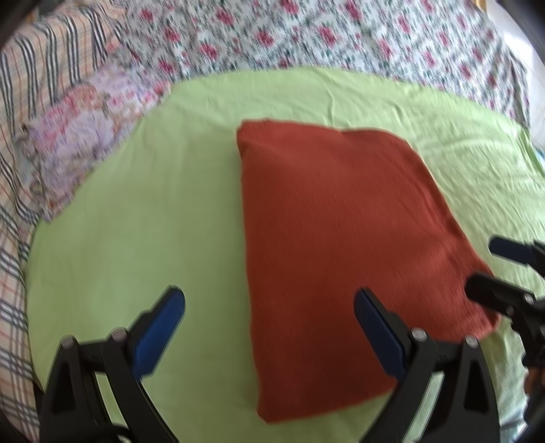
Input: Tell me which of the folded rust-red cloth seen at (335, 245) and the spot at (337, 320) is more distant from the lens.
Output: The folded rust-red cloth seen at (335, 245)
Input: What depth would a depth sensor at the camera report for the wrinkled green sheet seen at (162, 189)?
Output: 27.3 cm
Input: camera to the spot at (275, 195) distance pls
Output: 18.7 cm
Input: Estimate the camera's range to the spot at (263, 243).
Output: 16.1 cm
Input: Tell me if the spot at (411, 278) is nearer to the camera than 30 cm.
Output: Yes
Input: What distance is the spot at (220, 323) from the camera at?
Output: 16.5 cm
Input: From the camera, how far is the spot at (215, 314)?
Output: 17.0 cm
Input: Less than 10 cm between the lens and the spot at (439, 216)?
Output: No
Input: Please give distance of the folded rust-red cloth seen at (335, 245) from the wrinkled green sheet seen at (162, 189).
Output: 24.2 cm
